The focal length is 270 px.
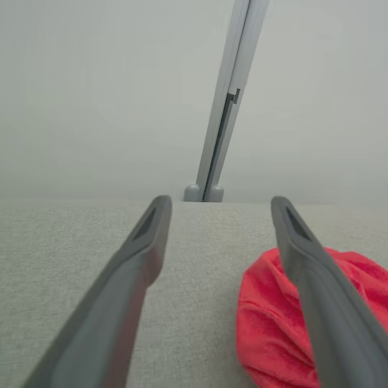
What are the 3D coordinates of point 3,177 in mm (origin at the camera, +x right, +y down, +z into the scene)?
(-406, -37, 610)

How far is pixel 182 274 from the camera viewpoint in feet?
0.903

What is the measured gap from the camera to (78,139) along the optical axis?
595 millimetres

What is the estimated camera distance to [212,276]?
0.277 meters

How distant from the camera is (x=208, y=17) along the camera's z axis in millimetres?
504

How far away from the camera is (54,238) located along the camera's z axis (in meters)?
0.301

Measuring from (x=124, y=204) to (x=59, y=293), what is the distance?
0.549 ft

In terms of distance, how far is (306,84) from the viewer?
0.605m

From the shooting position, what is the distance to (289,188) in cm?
77.6

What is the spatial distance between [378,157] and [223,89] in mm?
572

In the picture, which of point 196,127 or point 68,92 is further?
point 196,127

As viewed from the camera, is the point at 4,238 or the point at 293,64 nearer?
the point at 4,238

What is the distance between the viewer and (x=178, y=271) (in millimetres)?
278

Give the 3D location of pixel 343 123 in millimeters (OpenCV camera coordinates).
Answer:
(417, -198, 683)

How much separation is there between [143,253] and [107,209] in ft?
1.009

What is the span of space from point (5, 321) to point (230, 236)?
234 mm

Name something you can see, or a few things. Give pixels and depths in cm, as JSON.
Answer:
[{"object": "garment", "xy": [273, 322], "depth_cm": 16.7}]

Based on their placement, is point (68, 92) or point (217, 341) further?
point (68, 92)
